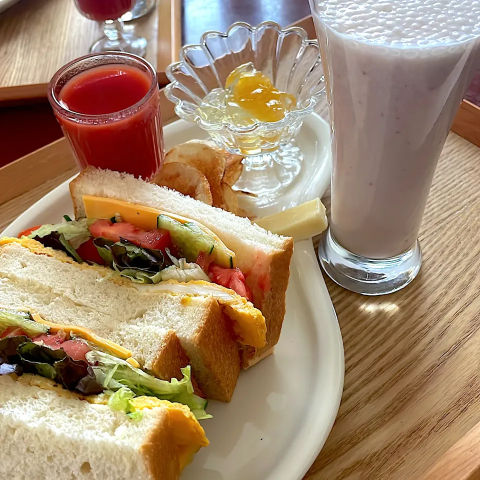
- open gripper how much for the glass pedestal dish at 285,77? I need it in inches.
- About 4 inches, judging by the image.
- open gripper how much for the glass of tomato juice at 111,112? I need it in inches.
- About 2 inches, judging by the image.
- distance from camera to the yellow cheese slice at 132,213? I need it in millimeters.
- Estimated at 405 millimeters.
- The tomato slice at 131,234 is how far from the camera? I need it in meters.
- Maybe 0.40 meters.
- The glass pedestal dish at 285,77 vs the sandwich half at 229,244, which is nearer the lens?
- The nearer one is the sandwich half.
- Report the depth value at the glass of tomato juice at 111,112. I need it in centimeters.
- I'd estimate 45 centimeters.
